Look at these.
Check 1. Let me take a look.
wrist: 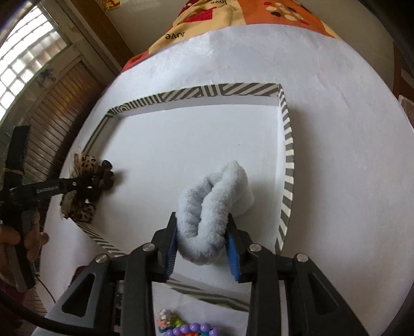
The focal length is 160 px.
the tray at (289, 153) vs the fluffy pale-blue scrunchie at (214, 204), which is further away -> Between the tray at (289, 153) and the fluffy pale-blue scrunchie at (214, 204), the more distant from the lens is the tray.
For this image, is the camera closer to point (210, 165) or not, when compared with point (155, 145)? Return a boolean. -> true
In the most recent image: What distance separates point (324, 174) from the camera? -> Point (324, 174) sits 0.126 meters from the camera.
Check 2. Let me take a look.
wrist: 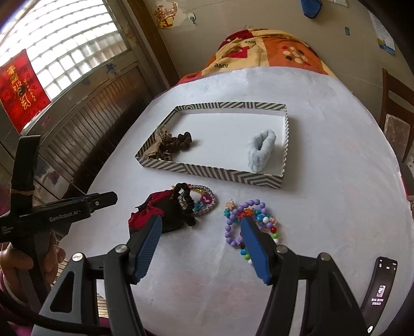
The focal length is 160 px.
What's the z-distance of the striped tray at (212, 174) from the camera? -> The range from the camera to the striped tray at (212, 174) is 0.287 meters.
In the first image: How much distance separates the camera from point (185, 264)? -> The distance between the lens and point (185, 264) is 0.134 meters.
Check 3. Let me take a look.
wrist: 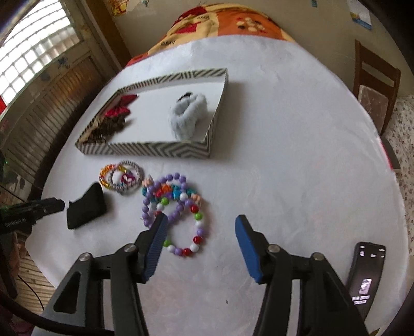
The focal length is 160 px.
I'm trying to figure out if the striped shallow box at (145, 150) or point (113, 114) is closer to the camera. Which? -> Looking at the striped shallow box at (145, 150) and point (113, 114), what sits nearer the lens is the striped shallow box at (145, 150).
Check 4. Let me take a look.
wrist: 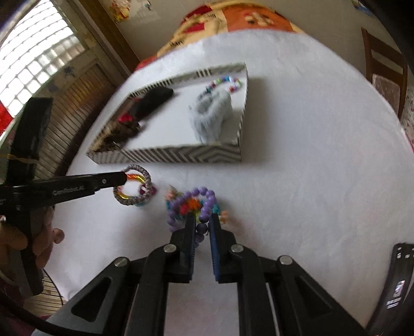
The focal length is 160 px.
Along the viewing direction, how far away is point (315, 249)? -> Point (315, 249) sits 0.110 meters from the camera.
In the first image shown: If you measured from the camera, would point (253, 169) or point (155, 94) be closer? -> Between point (253, 169) and point (155, 94), the one closer to the camera is point (253, 169).
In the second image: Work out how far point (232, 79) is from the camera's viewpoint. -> From the lens, point (232, 79) is about 0.458 meters away.
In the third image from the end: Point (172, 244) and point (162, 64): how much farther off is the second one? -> The depth gap between point (172, 244) and the farther point (162, 64) is 0.488 meters.
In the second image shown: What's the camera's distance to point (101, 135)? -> From the lens, point (101, 135) is about 0.543 meters away.
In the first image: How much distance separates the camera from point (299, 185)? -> Measured from the camera, point (299, 185) is 0.132 meters away.
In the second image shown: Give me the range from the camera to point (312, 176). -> Along the camera's viewing axis, point (312, 176) is 0.234 meters out.
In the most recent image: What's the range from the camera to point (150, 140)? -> From where the picture was taken, point (150, 140) is about 0.274 meters away.
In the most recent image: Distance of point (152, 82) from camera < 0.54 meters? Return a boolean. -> true
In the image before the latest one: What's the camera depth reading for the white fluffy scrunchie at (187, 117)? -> The white fluffy scrunchie at (187, 117) sits 0.206 meters from the camera.
